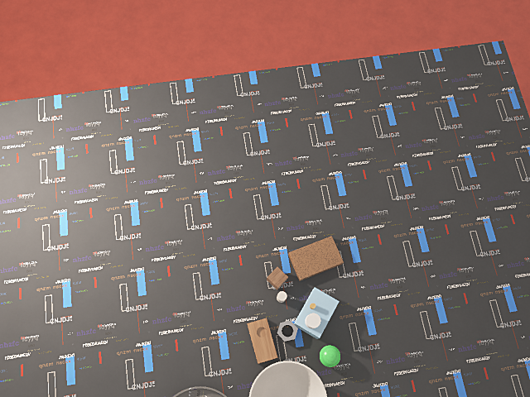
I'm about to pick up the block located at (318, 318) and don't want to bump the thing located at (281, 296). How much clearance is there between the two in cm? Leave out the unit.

4.0

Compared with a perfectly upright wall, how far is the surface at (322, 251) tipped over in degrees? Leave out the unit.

90

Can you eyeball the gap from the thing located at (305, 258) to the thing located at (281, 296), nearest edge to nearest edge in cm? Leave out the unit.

4.4

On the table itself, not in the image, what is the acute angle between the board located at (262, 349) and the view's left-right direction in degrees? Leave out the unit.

74

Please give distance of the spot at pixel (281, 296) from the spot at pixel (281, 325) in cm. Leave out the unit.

5.9

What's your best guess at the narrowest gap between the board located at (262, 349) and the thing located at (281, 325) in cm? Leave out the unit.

1.2

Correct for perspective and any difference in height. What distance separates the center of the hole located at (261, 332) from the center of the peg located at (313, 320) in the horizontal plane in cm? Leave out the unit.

10.5

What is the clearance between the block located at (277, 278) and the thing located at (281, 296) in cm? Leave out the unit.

0.9

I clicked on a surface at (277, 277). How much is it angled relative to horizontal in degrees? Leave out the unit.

0

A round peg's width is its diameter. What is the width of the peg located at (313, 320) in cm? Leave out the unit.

2.9

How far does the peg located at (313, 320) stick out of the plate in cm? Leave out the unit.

2.6

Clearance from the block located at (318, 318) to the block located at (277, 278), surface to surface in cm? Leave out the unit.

5.9

